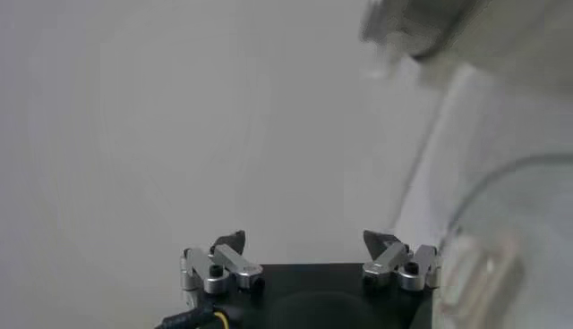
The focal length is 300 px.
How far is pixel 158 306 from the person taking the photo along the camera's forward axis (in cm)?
78.0

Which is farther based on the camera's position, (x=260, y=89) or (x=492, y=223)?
(x=260, y=89)

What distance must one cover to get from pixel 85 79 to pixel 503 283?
84.1 centimetres

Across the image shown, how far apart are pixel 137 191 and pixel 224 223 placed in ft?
0.742

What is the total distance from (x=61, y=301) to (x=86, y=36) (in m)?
0.701

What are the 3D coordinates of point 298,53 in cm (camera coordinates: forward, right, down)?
(62.3, 2.0, -24.2)

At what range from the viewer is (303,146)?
661 mm

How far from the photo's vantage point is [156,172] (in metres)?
0.702

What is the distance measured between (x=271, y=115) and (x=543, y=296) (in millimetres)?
527

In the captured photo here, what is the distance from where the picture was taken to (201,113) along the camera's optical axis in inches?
26.19

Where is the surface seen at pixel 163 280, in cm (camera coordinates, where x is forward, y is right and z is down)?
(76.2, -32.8, 29.4)

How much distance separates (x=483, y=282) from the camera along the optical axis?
0.341 metres

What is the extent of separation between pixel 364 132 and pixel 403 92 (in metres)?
0.114

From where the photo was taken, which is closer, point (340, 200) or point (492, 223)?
point (492, 223)

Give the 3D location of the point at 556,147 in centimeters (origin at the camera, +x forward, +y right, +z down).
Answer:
(30.7, 28.1, -2.1)

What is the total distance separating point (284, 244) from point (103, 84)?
1.828ft

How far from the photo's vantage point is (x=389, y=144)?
64.1 cm

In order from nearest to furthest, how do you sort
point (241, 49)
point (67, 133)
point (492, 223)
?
1. point (492, 223)
2. point (241, 49)
3. point (67, 133)

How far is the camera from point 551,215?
28.4cm

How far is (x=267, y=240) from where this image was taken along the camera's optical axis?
28.06 inches

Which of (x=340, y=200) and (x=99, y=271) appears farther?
(x=99, y=271)

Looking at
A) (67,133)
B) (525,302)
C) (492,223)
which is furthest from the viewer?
(67,133)

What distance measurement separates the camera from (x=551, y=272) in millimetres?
268
